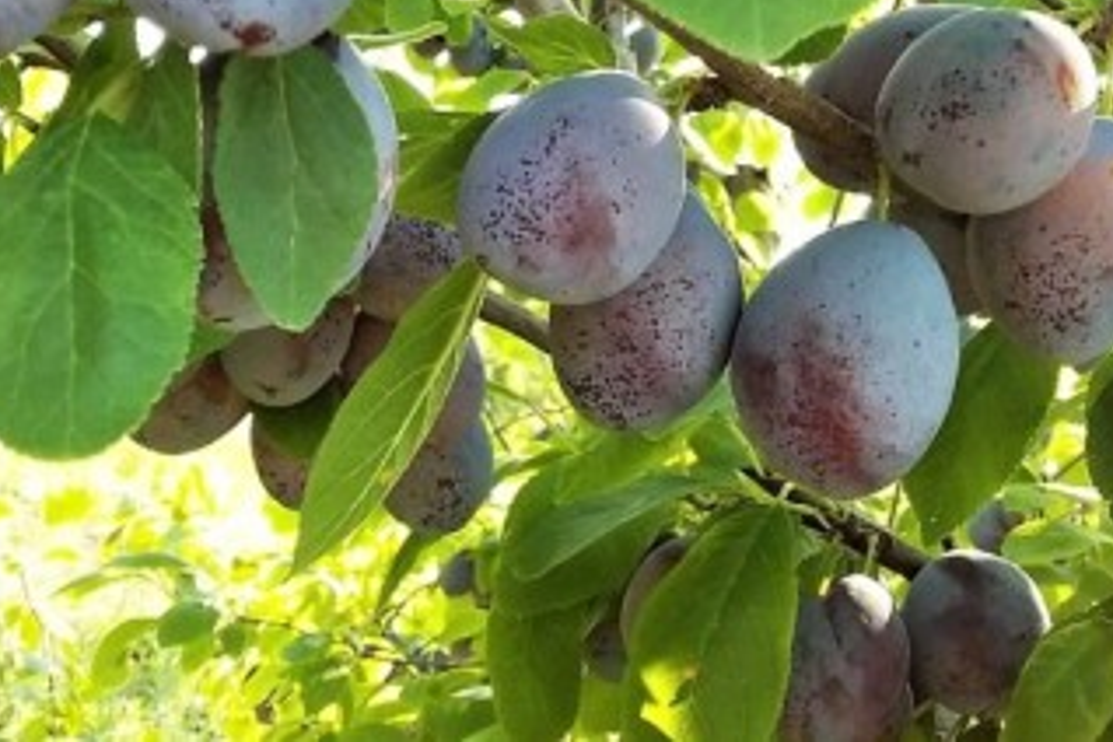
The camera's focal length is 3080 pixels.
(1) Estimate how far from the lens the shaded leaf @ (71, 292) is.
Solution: The shaded leaf @ (71, 292) sits about 0.445 m away.
